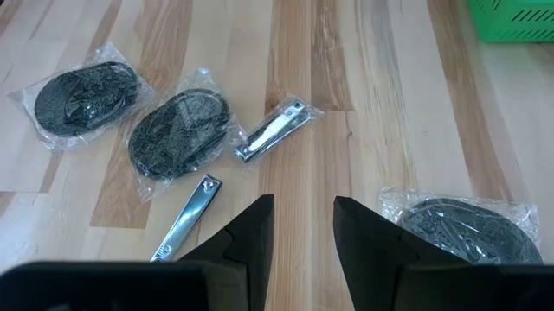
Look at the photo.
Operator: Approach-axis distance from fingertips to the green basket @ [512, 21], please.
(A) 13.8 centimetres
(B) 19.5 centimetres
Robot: (B)
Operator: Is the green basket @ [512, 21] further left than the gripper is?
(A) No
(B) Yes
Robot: (A)
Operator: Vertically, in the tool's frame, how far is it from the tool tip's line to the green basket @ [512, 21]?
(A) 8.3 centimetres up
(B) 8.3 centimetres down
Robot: (A)
